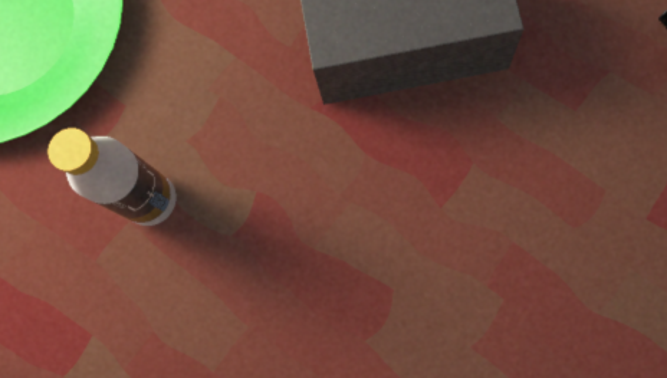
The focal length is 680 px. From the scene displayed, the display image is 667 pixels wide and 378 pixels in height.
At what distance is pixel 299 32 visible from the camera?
64.8 cm

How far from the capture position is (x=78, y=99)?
25.71 inches

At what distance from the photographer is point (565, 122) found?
0.602m

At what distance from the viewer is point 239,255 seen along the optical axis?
60.2cm

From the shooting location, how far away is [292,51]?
644 mm

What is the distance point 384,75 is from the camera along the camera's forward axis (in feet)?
1.922

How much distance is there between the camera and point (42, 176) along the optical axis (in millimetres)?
638

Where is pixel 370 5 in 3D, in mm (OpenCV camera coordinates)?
(30, -150, 560)

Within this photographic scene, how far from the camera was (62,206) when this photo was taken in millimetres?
629

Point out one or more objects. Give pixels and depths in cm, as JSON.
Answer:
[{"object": "bottle", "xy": [112, 176], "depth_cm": 50.4}, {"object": "box", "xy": [410, 17], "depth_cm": 55.4}]
